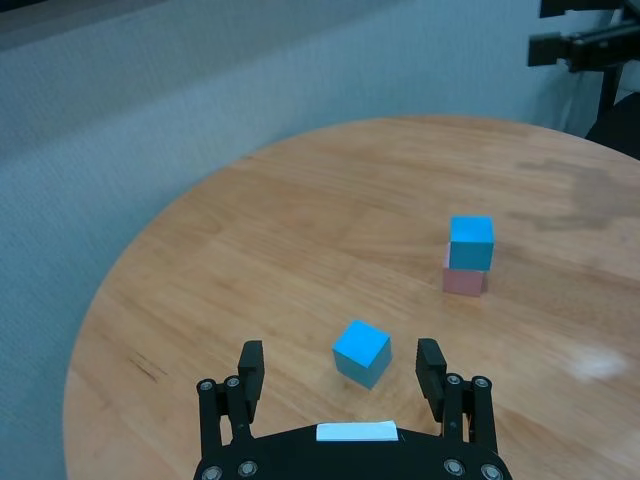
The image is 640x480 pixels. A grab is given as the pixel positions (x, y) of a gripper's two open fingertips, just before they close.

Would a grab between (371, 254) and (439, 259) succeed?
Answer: No

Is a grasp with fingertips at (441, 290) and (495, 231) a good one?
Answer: Yes

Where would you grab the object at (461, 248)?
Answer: [[431, 254], [505, 260]]

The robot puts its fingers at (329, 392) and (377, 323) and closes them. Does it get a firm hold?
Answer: Yes

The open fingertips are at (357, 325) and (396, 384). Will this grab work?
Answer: Yes

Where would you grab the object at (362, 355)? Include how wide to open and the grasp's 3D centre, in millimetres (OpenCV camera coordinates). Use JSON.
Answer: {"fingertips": [[324, 343], [397, 393]], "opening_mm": 67, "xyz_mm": [31, 89, 284]}

